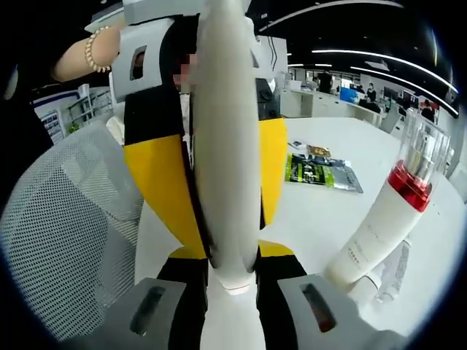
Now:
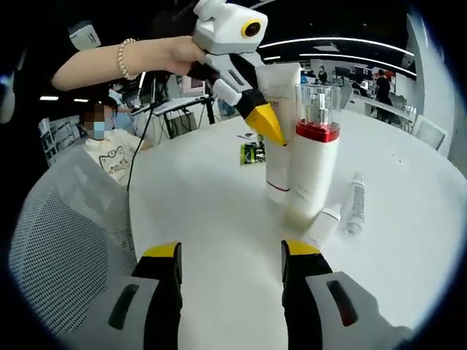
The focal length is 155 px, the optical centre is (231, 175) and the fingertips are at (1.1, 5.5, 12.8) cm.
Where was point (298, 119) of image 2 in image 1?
[398, 164]
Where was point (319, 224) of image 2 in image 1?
[360, 290]
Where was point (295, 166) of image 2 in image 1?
[365, 221]
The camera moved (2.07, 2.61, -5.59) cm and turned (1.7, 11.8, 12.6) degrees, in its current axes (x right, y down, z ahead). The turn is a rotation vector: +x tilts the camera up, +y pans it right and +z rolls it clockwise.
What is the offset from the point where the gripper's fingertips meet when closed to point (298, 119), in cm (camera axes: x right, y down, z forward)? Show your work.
Same point in image 1: (398, 164)
Lens distortion: too large to triangulate
Depth by eye ≈ 13.4 cm
Right of the camera ≈ 6.5 cm
Down from the camera ≈ -5.5 cm
From the fingertips = (right, down, depth) - fingertips = (6.5, -5.5, 13.4) - (1.1, 5.5, 12.8) = (5.4, -11.0, 0.6) cm
Between the fingers? no
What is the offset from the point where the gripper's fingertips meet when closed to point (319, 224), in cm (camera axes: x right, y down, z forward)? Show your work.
Same point in image 1: (360, 290)
Lens distortion: too large to triangulate
Depth by eye ≈ 14.7 cm
Right of the camera ≈ 9.9 cm
Down from the camera ≈ 5.6 cm
From the fingertips = (right, down, depth) - fingertips = (9.9, 5.6, 14.7) - (1.1, 5.5, 12.8) = (8.8, 0.1, 1.9) cm
Between the fingers? no
